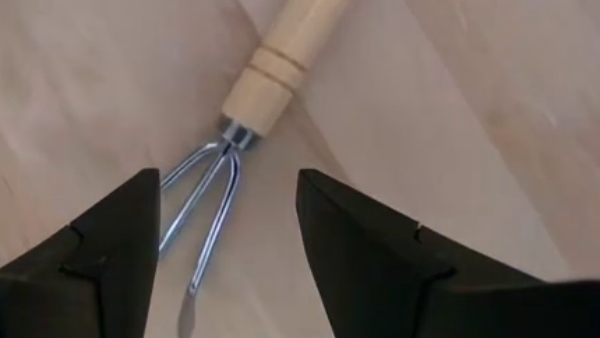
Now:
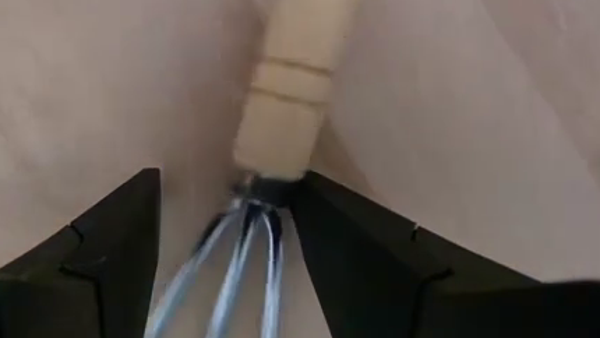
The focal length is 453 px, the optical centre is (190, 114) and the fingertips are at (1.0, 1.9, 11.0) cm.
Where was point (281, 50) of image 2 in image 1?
[274, 43]
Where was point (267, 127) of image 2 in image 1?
[251, 93]
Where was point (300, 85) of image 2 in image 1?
[283, 71]
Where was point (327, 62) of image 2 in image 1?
[304, 61]
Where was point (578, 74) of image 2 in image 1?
[474, 61]
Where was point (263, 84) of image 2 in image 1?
[257, 62]
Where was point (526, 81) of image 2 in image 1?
[438, 66]
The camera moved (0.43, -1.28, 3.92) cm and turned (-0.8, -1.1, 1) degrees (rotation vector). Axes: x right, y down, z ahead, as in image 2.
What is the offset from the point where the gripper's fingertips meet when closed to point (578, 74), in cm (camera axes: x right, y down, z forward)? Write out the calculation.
In image 1: (474, 61)
Lens distortion: small
Without the rotation = (474, 61) rotated by (0.8, 1.1, -1) degrees = (486, 49)
Parallax in x = 486 - 578 = -92 px
Pixels from centre = 486 - 190 = 296 px
Depth = (focal length * move right - pixels from centre * move ahead) / parallax = (453 * 0.43 - 296 * 3.92) / (-92) = (194.79 - 1160.32) / (-92) = -965.53 / (-92) = 10.5 cm
Right of the camera = (x - centre x) * depth / focal length = (578 - 190) * 10.5 / 453 = 9.0 cm
Down from the camera = (y - centre y) * depth / focal length = (74 - 114) * 10.5 / 453 = -0.9 cm
From the fingertips = (right, down, depth) - fingertips = (9.0, -0.9, 10.5) - (1.0, 1.9, 11.0) = (8.0, -2.8, -0.5) cm
Is that point where the fingertips would close? no
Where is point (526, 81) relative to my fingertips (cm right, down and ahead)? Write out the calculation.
In image 1: (438, 66)
Lens distortion: small
Without the rotation = (438, 66) rotated by (0.8, 1.1, -1) degrees = (449, 55)
Parallax in x = 449 - 526 = -77 px
Pixels from centre = 449 - 190 = 259 px
Depth = (focal length * move right - pixels from centre * move ahead) / parallax = (453 * 0.43 - 259 * 3.92) / (-77) = (194.79 - 1015.28) / (-77) = -820.49 / (-77) = 10.7 cm
Right of the camera = (x - centre x) * depth / focal length = (526 - 190) * 10.7 / 453 = 7.9 cm
Down from the camera = (y - centre y) * depth / focal length = (81 - 114) * 10.7 / 453 = -0.8 cm
From the fingertips = (right, down, depth) - fingertips = (7.9, -0.8, 10.7) - (1.0, 1.9, 11.0) = (6.9, -2.7, -0.3) cm
Is that point where the fingertips would close? no
